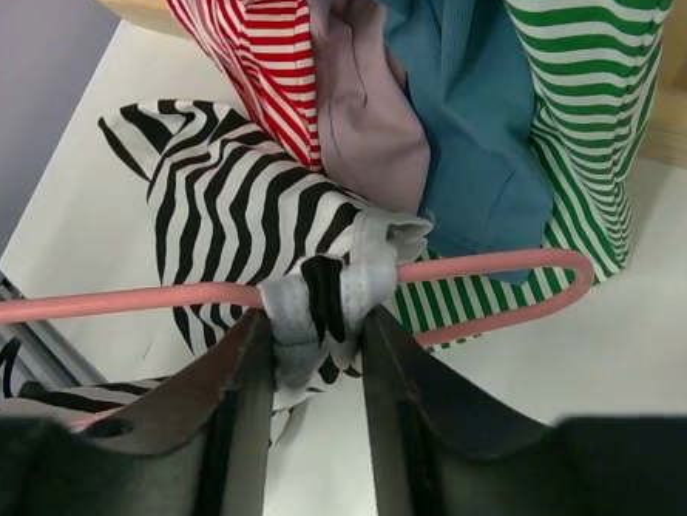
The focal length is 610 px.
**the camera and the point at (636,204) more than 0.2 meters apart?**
Yes.

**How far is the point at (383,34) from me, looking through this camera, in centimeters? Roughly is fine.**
About 32 centimeters.

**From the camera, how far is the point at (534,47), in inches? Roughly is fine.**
About 6 inches.

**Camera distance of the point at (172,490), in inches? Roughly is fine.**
About 2 inches.

